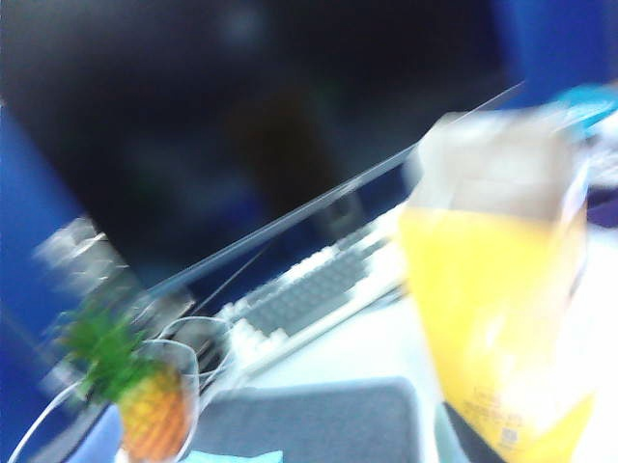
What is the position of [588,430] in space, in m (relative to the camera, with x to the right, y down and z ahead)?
(0.245, 0.179, 0.395)

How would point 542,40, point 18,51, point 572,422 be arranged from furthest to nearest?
point 542,40 → point 18,51 → point 572,422

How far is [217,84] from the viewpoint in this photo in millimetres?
502

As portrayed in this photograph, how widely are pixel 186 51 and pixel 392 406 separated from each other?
442mm

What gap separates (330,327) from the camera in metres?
0.636

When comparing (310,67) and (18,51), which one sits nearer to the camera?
(18,51)

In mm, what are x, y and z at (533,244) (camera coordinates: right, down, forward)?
(118, 6, 241)

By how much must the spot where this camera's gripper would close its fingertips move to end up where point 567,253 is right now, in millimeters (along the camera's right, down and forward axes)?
(159, -26, 169)

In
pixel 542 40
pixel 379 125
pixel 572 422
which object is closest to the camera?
pixel 572 422

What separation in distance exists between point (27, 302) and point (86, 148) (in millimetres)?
330

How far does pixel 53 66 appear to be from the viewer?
0.439 m

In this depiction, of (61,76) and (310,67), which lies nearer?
(61,76)

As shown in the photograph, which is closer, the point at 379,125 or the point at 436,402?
the point at 436,402

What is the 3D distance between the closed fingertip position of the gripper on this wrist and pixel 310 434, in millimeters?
423

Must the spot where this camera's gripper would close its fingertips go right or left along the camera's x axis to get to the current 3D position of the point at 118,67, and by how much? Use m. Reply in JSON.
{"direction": "left", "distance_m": 0.198}

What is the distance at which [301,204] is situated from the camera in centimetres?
59.6

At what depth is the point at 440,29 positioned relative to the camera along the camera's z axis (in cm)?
57.8

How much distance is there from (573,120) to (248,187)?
563mm

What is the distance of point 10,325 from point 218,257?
1.190ft

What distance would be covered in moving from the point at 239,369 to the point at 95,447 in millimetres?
547

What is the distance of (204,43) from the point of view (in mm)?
482

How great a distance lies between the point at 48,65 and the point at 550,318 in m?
0.495

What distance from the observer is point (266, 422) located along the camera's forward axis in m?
0.516

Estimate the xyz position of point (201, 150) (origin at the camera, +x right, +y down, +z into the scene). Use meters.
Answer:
(-0.138, -0.098, 0.523)

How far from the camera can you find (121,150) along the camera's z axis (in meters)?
0.491

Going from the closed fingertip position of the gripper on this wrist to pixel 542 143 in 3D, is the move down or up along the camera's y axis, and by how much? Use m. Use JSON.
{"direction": "up", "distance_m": 0.108}

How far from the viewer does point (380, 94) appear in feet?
1.905
